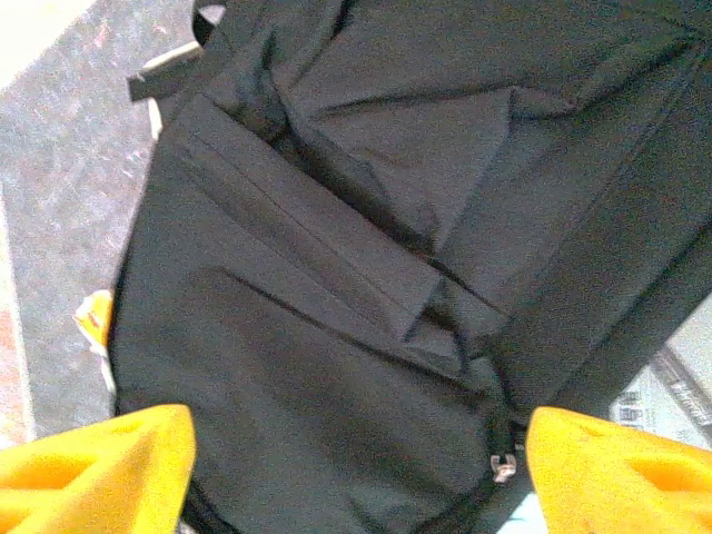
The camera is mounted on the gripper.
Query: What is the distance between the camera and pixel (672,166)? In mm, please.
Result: Along the camera's viewing axis, pixel (672,166) is 182 millimetres out.
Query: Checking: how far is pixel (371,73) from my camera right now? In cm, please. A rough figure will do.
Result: Pixel (371,73) is at a depth of 24 centimetres.
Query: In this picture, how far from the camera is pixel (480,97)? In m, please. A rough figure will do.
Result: The range from the camera to pixel (480,97) is 0.20 metres.
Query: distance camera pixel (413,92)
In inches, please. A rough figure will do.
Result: Looking through the camera, pixel (413,92) is about 9 inches away.
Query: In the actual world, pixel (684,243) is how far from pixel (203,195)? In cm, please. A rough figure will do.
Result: From pixel (684,243) to pixel (203,195) it is 27 centimetres.
